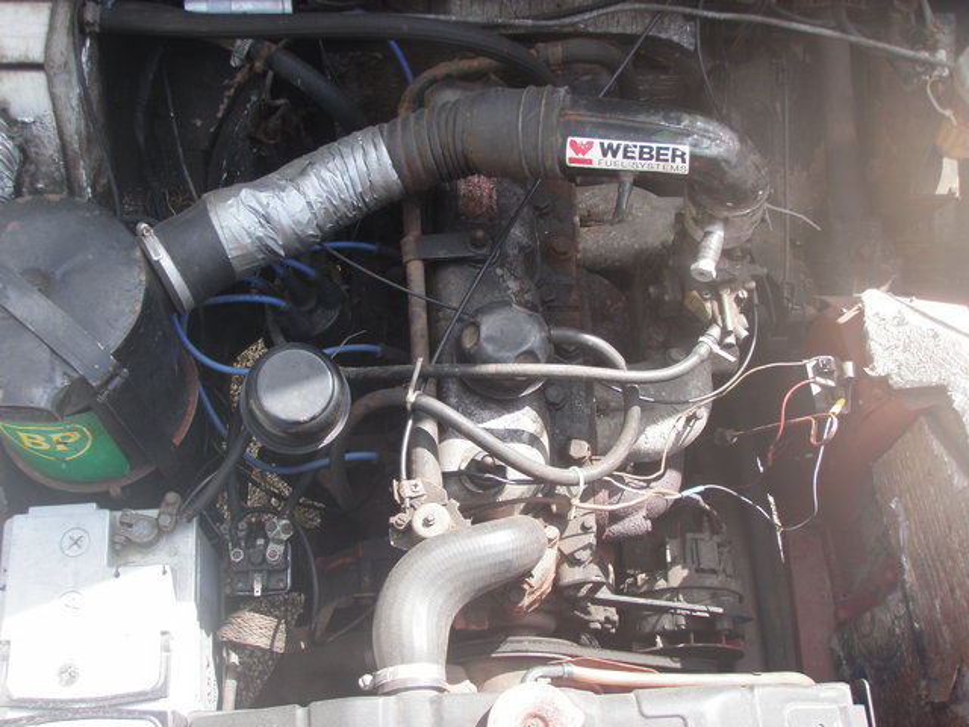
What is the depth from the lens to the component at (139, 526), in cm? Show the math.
Opposite edges: (111, 534), (162, 534)
Real size parallel to the image plane ≈ 4.4 cm
Size in the image = 162 − 111 = 51 px
Focal length ≈ 1060 px
Depth = focal length × real size / size in the image = 1060 × 4.4 / 51 = 91.5 cm
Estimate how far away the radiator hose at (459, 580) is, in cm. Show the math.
Opposite edges: (508, 517), (375, 692)
Real size parallel to the image plane ≈ 16.4 cm
Size in the image = √((508 − 375)² + (692 − 517)²) = 220 px
Depth = focal length × real size / size in the image = 1060 × 16.4 / 220 = 79.0 cm
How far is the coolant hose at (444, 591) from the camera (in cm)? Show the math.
Opposite edges: (511, 516), (378, 693)
Real size parallel to the image plane ≈ 16.5 cm
Size in the image = √((511 − 378)² + (693 − 516)²) = 221 px
Depth = focal length × real size / size in the image = 1060 × 16.5 / 221 = 79.1 cm
